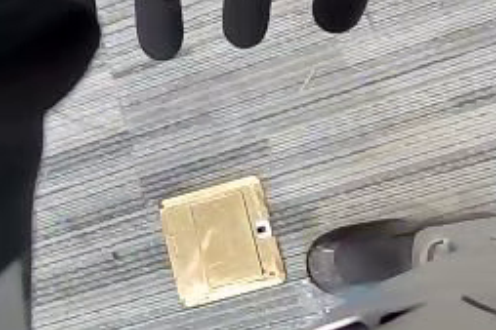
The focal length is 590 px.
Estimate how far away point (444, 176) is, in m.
0.574
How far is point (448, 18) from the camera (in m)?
0.587
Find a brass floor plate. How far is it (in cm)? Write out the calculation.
Pixel: (215, 229)
Edge pixels: (207, 189), (235, 293)
Apparent size = √((235 - 207)² + (293 - 189)²) = 108 px
Real size ≈ 10.9 cm
Distance = focal length · real size / apparent size = 590 · 10.9 / 108 = 59.5 cm
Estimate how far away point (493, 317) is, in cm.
14.9
